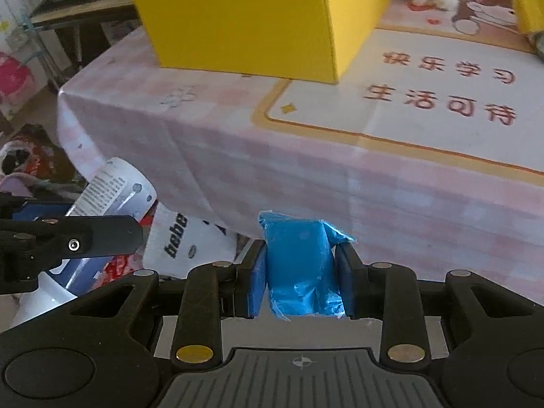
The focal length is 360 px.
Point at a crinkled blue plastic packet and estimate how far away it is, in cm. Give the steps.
Pixel: (300, 262)
Edge pixels: (305, 315), (306, 218)
Apparent size = sqrt((306 - 305)^2 + (315 - 218)^2) = 97 px
True size: about 3.7 cm
Depth = focal length * true size / apparent size = 360 * 3.7 / 97 = 13.7 cm
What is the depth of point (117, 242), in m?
0.147
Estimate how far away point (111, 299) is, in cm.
7.4
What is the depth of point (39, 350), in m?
0.047
